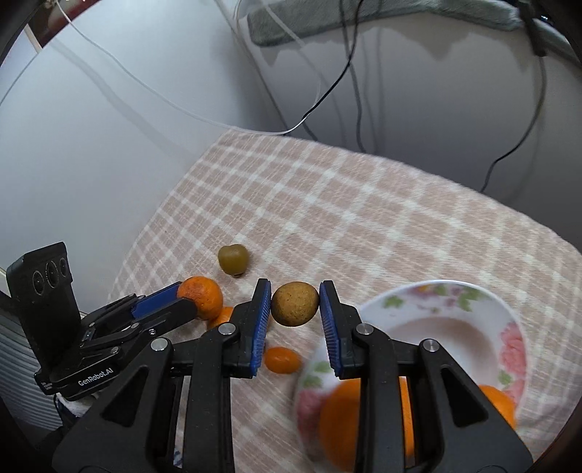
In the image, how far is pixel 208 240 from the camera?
26.9 cm

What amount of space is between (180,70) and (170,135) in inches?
4.87

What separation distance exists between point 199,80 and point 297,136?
28.1 centimetres

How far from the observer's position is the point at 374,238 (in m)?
0.198

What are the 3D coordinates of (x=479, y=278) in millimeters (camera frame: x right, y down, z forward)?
(163, 42, 141)

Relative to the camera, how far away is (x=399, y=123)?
0.326 meters

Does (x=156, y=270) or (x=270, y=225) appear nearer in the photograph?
(x=270, y=225)

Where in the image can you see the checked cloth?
(364, 218)

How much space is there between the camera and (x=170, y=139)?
330 millimetres

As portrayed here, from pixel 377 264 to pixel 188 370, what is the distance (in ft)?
0.547

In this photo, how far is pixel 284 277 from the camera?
0.690 feet

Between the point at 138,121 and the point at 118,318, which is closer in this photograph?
the point at 118,318

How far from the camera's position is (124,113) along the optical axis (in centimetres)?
24.4

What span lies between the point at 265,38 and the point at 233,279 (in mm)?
400

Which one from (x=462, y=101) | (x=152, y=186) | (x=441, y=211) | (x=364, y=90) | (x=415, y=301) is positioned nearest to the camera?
(x=415, y=301)

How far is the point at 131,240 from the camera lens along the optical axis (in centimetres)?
33.4

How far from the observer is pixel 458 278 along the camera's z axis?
15.0cm

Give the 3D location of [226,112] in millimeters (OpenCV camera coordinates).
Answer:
(-133, -237, 397)
